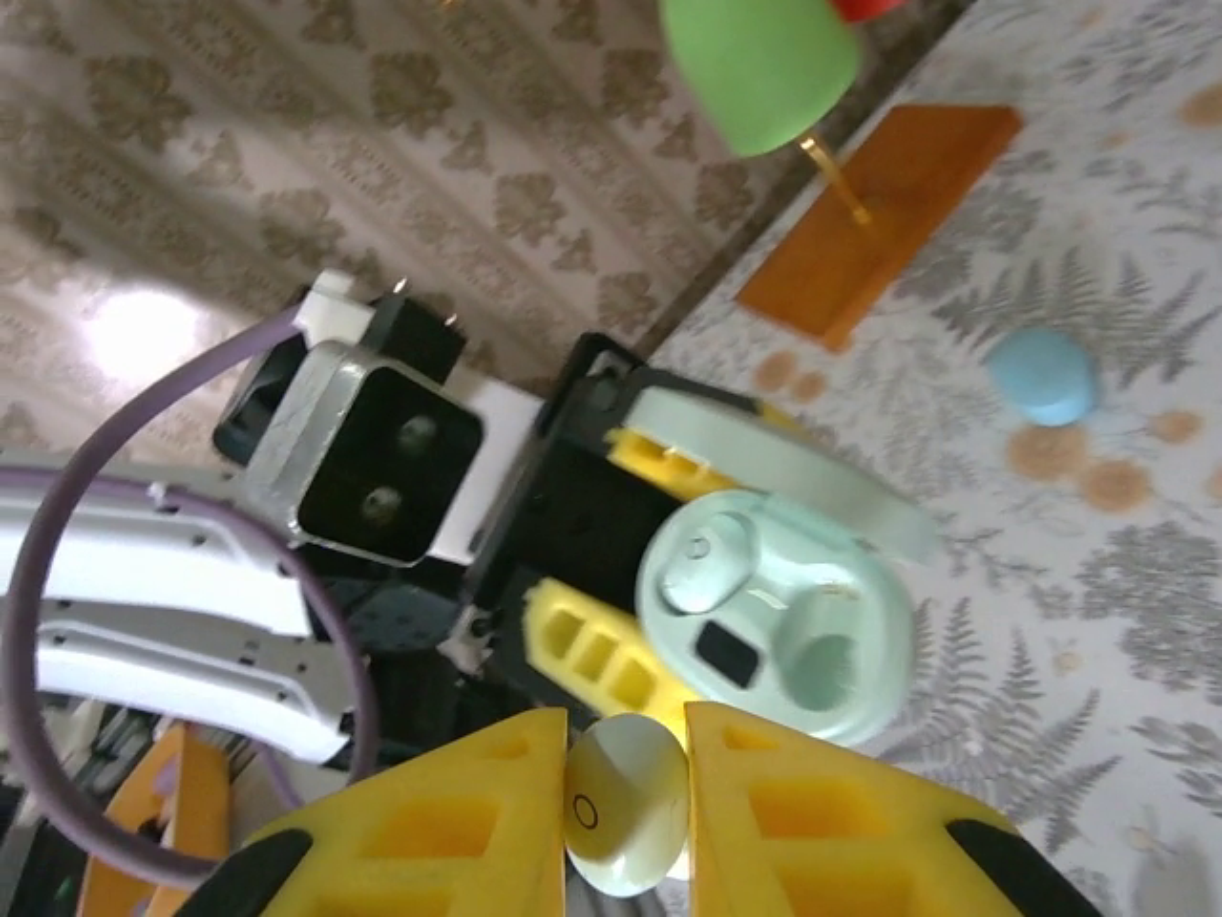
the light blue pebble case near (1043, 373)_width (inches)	2.3
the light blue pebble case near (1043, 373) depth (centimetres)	38.7
